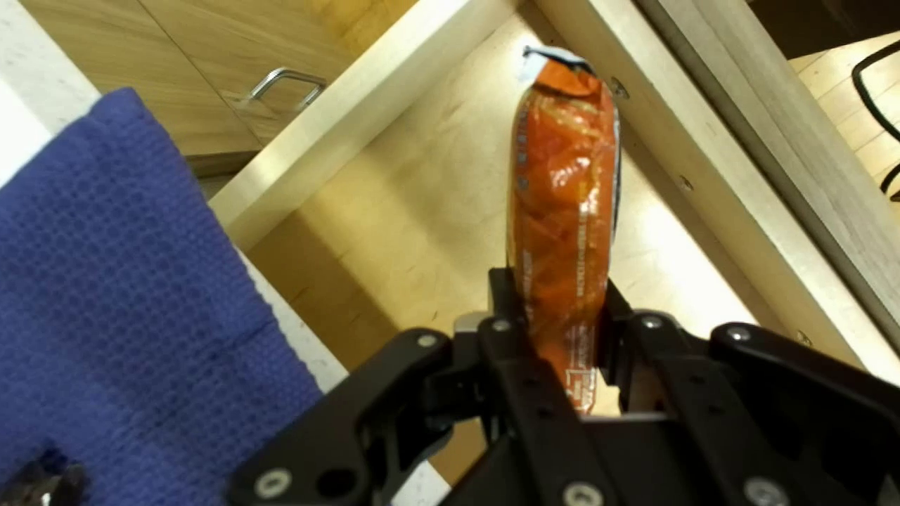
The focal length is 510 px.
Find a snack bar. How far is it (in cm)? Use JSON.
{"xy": [562, 183], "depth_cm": 13.0}
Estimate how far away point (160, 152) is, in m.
0.15
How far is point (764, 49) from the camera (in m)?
0.17
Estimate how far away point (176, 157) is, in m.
0.15
